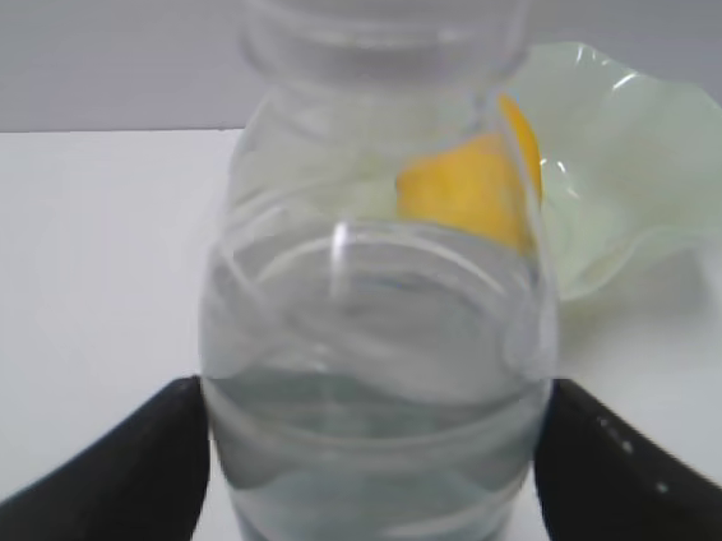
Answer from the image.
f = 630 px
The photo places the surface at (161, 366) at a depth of 23.7 cm.
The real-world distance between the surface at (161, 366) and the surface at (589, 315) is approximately 16.8 cm.
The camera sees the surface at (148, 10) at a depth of 34.1 cm.
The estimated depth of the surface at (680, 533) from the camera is 7.1 cm.
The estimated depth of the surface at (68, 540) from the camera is 6.9 cm.
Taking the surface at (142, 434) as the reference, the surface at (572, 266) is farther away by 17.7 cm.
